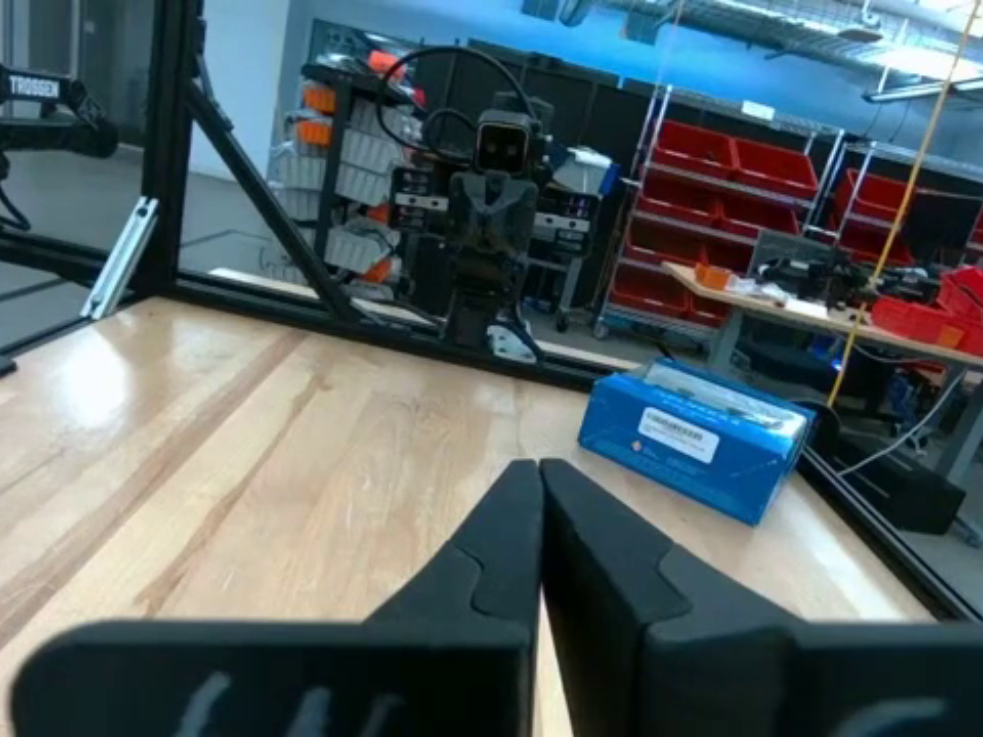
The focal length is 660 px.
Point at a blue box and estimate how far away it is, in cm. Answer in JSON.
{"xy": [693, 428], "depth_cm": 54.2}
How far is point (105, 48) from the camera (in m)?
4.16
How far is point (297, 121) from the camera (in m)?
2.43
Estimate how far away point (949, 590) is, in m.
0.46
